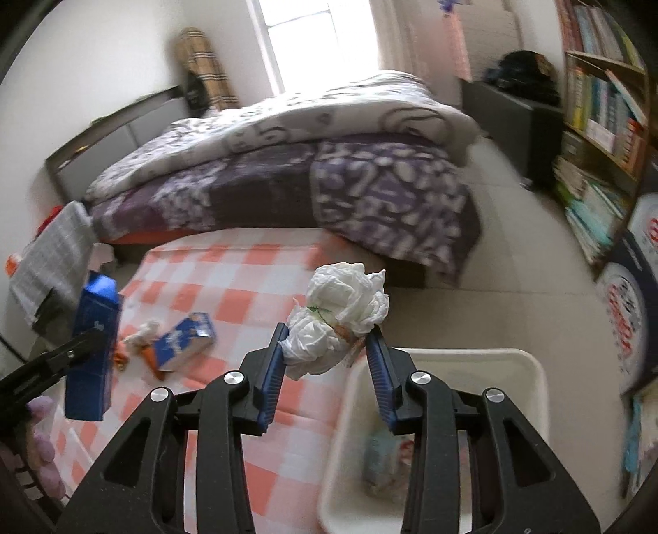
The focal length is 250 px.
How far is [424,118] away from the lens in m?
0.405

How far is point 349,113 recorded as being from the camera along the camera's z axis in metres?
0.451

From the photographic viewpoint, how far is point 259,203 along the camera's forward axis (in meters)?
0.481

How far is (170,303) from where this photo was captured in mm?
377

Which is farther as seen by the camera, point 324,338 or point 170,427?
point 324,338

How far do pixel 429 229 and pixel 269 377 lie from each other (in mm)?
382

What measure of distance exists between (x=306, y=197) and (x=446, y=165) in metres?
0.262

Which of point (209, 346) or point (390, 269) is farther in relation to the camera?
point (390, 269)

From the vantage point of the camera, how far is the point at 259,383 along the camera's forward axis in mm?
79

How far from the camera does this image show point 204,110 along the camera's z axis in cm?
181.5

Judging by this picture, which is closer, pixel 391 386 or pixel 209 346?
pixel 391 386

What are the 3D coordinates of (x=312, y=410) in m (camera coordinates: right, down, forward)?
(-0.017, 0.143, 0.229)

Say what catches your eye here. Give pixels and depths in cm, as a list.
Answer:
- white bin (531, 370): 19.7 cm
- small blue carton (185, 341): 29.6 cm
- pale packet (385, 460): 30.6 cm
- crumpled white tissue wad (341, 316): 11.5 cm

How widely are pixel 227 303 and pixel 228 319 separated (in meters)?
0.028

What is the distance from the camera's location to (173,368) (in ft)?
0.934

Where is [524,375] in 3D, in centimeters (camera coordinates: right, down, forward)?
(22.4, 12.2, 20.6)

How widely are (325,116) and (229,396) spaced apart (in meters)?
0.547

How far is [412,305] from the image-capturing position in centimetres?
58.1
